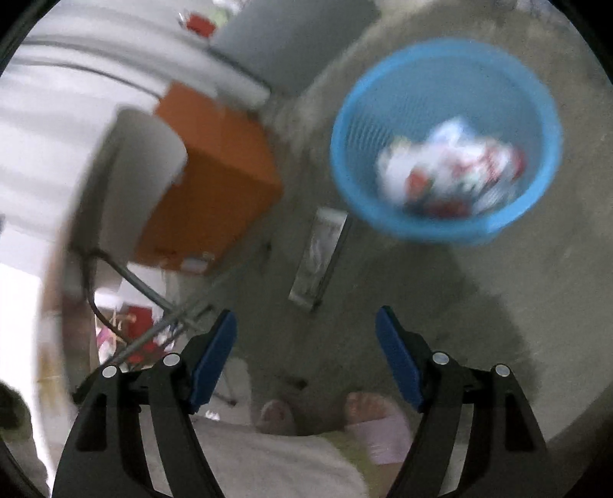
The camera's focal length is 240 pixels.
Which is closer to where the photo was taken from, pixel (323, 229) or pixel (377, 205)?
Pixel (377, 205).
Which is closer to where the photo was taken from, pixel (311, 370) or pixel (210, 199)?
Pixel (311, 370).
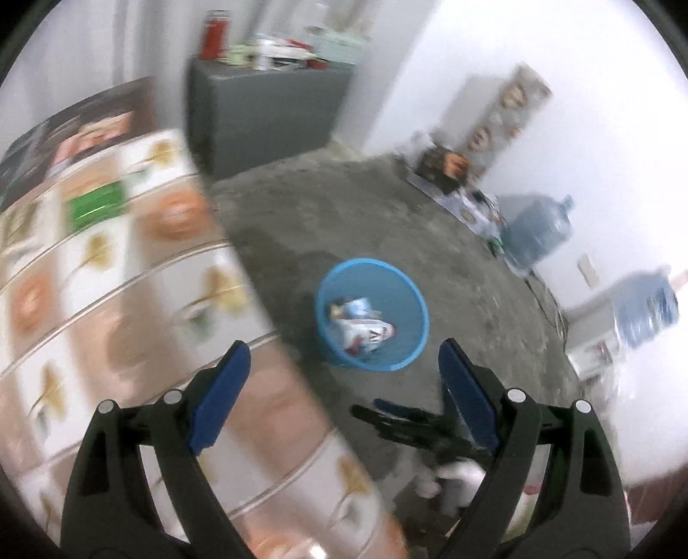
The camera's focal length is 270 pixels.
Which is closer to where the photo was taken from, pixel (462, 307) or pixel (352, 145)?
Pixel (462, 307).
Which is closer to where the photo was taken from, pixel (281, 136) or pixel (474, 131)?
Pixel (281, 136).
